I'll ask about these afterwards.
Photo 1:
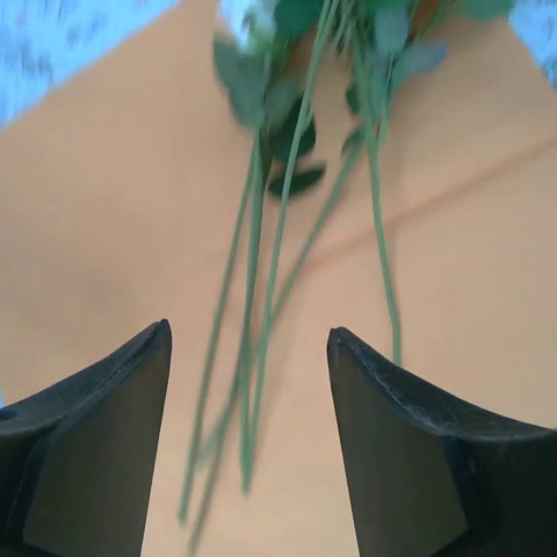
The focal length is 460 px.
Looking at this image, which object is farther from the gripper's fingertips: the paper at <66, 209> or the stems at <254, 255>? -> The paper
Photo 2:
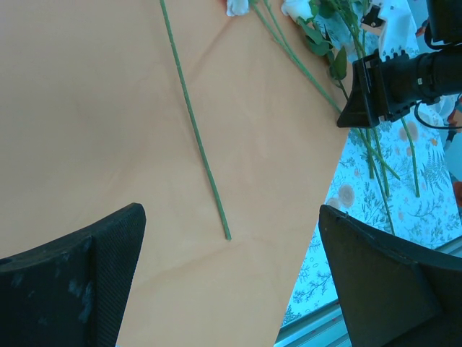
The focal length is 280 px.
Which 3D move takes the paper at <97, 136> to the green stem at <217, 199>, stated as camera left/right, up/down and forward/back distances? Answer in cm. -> Right 12.6 cm; down 7.0 cm; forward 5.5 cm
